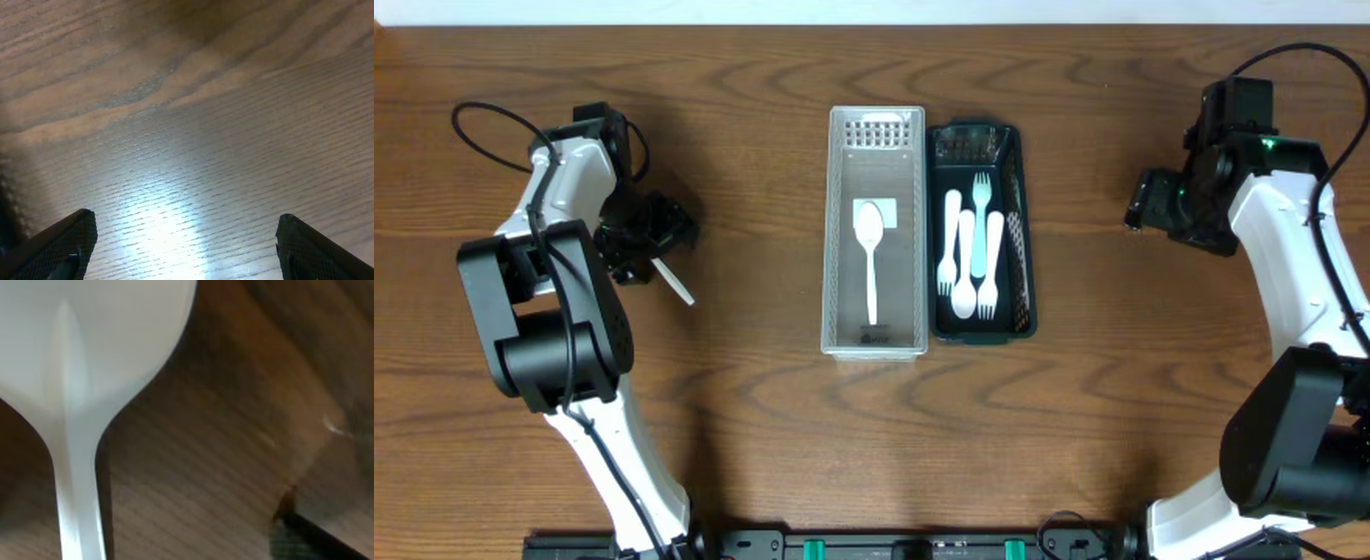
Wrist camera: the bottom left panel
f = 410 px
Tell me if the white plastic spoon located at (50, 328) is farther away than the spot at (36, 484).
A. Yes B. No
B
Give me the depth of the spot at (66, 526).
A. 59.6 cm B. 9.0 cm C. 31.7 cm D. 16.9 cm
B
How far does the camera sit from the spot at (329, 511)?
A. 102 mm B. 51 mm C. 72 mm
A
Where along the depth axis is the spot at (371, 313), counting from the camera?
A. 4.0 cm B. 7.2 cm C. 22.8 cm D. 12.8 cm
B
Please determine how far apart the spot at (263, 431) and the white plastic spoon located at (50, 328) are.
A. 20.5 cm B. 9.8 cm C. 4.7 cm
C
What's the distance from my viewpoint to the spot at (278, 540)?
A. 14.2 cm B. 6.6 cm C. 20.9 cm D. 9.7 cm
D
